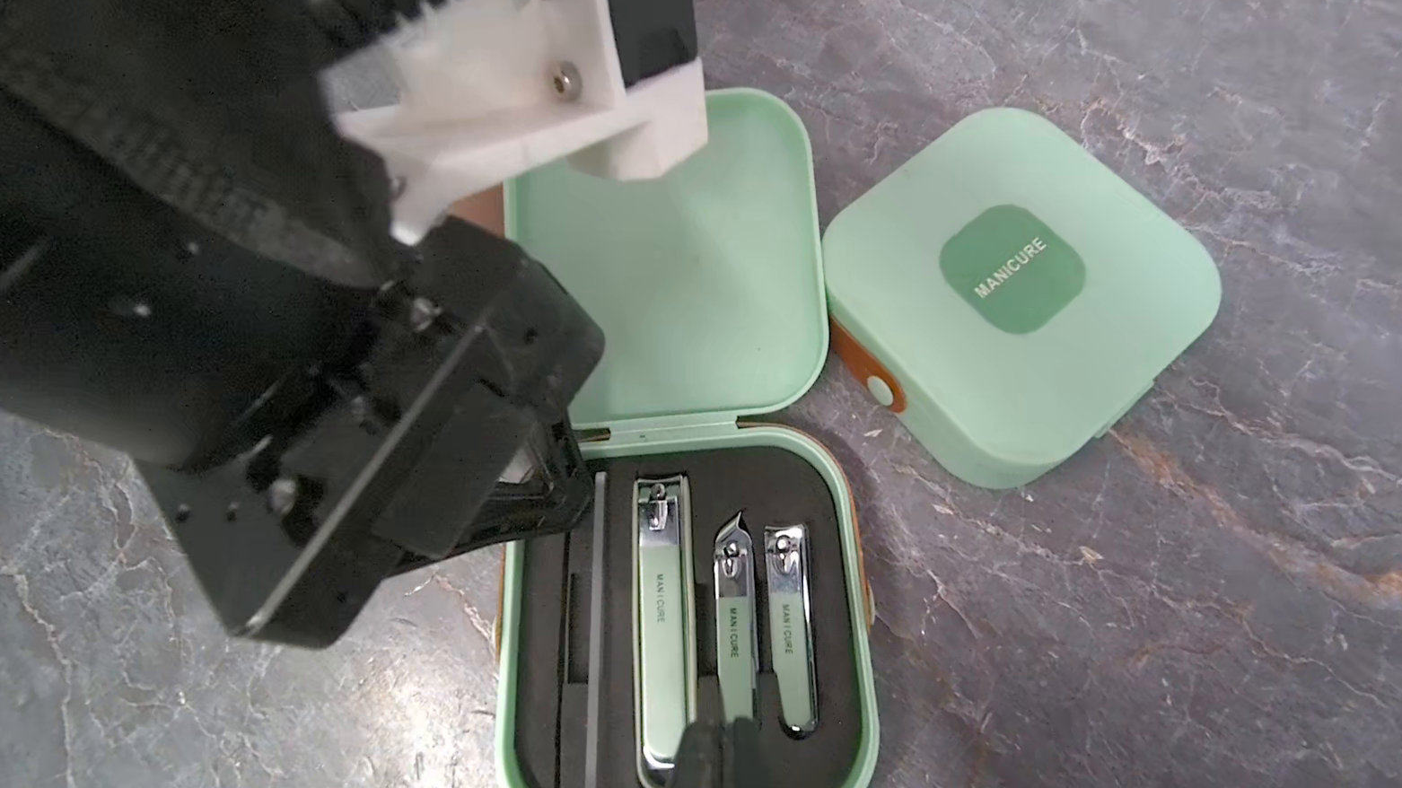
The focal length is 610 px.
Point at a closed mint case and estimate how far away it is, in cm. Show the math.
Position in the image: (1117, 323)
Edges: (889, 175), (1127, 410)
Span in the image = sqrt((1127 - 889)^2 + (410 - 175)^2) = 334 px
Real span: about 10.8 cm
Distance = focal length * real span / span in the image = 610 * 10.8 / 334 = 19.7 cm
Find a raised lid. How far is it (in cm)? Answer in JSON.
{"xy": [670, 277], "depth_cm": 21.2}
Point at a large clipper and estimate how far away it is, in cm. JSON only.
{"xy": [661, 624], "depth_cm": 18.3}
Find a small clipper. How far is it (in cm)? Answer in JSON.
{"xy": [792, 633], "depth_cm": 18.2}
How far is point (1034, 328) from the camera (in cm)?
19.6
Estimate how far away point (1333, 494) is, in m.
0.20
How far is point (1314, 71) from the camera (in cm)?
26.5
